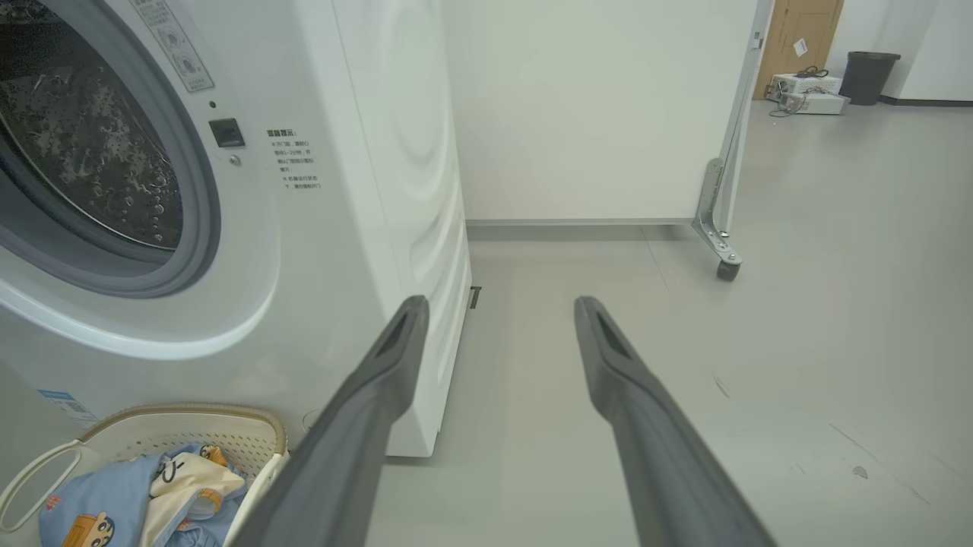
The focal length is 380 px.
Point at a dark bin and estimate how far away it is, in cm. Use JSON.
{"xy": [869, 77], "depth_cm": 199.3}
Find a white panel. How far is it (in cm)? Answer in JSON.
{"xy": [594, 115], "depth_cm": 81.2}
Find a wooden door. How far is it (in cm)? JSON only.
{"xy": [798, 39], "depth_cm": 215.3}
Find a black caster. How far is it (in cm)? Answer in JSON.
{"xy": [727, 270], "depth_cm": 83.6}
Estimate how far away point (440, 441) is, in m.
0.574
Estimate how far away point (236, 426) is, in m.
0.475
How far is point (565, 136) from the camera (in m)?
0.844
